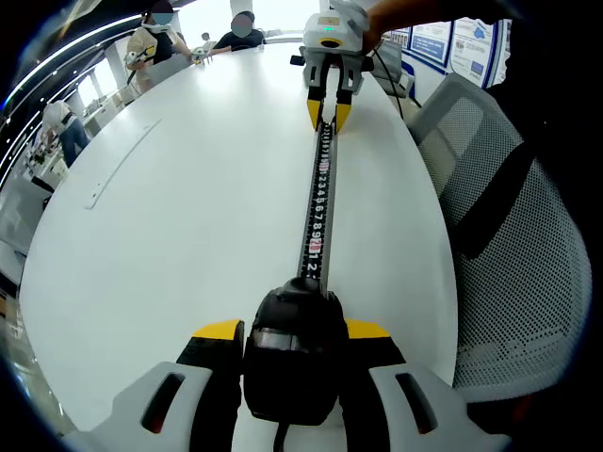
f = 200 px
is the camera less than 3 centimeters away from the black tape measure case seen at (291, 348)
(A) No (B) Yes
A
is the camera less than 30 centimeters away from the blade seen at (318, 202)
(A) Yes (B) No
A
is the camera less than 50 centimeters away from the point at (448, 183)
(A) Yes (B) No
A
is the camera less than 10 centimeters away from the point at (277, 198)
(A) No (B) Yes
A
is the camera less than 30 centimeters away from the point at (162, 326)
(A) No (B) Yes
B
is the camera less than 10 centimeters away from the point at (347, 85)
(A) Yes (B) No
B
